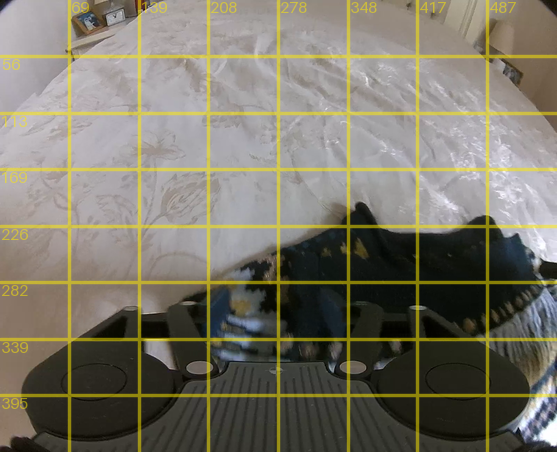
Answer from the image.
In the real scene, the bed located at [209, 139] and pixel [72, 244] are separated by 7.1 inches, point to point.
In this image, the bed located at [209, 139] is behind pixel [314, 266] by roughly 3.0 inches.
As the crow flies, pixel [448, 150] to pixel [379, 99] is 5.2 inches.
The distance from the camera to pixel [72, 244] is 7.4 inches.
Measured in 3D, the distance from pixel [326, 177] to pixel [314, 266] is 4.0 inches.
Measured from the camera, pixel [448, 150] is 11.7 inches away.
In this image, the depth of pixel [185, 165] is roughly 9.6 inches.
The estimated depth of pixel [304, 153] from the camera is 10.4 inches.
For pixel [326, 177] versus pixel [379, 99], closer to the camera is pixel [326, 177].
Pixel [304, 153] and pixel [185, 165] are 4.8 inches apart.
